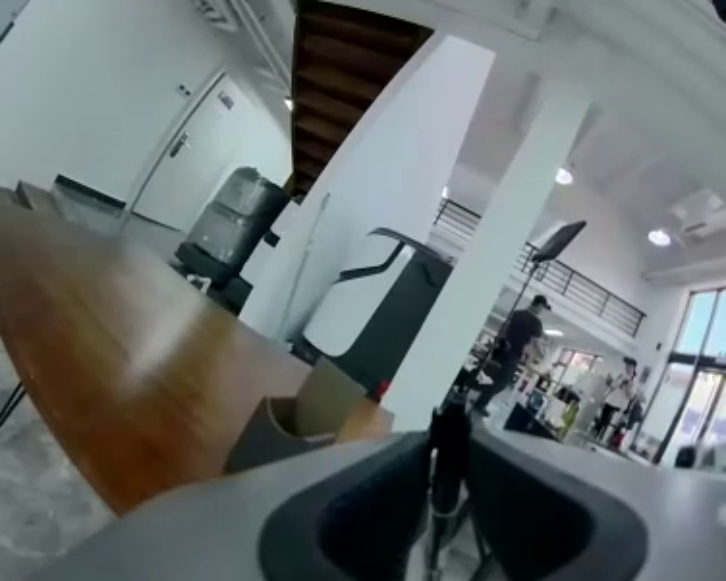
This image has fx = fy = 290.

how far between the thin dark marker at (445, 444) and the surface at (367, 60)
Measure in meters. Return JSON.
{"value_m": 2.76}

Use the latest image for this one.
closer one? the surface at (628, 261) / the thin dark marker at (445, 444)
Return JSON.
{"value": "thin dark marker at (445, 444)"}

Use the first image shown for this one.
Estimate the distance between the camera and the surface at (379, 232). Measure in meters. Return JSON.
{"value_m": 1.70}

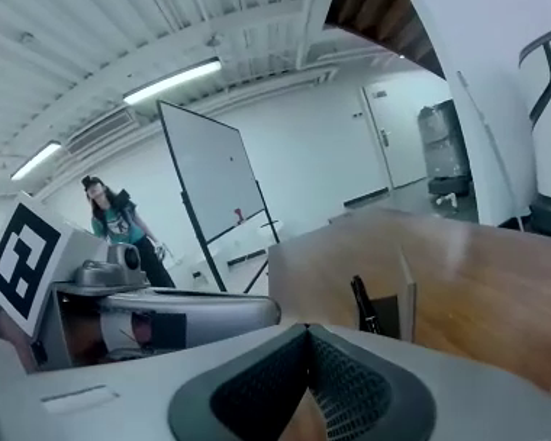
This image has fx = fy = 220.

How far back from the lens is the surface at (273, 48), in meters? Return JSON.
{"value_m": 2.42}

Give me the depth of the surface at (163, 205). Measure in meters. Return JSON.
{"value_m": 3.38}

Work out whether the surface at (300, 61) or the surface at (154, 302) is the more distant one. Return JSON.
{"value": "surface at (300, 61)"}

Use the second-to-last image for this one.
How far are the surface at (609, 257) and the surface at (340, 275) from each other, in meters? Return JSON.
{"value_m": 7.25}

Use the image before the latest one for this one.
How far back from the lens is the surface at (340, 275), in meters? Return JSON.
{"value_m": 1.72}

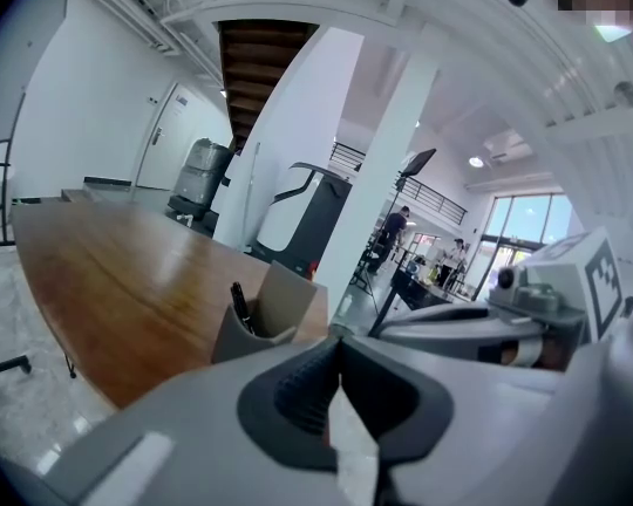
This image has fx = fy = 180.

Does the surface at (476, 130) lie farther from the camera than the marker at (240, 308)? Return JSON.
{"value": true}

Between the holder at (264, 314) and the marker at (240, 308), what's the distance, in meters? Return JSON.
{"value_m": 0.04}

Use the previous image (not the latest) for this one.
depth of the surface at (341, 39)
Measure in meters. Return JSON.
{"value_m": 2.37}

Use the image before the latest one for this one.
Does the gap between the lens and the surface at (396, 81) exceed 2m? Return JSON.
{"value": true}

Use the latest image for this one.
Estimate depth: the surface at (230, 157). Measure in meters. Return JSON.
{"value_m": 2.15}

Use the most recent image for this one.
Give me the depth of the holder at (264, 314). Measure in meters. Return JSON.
{"value_m": 0.25}

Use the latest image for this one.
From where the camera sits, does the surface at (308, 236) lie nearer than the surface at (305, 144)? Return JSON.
{"value": true}

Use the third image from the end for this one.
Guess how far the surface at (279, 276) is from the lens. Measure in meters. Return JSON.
{"value_m": 1.47}

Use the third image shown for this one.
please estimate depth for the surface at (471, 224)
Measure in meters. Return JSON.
{"value_m": 5.70}

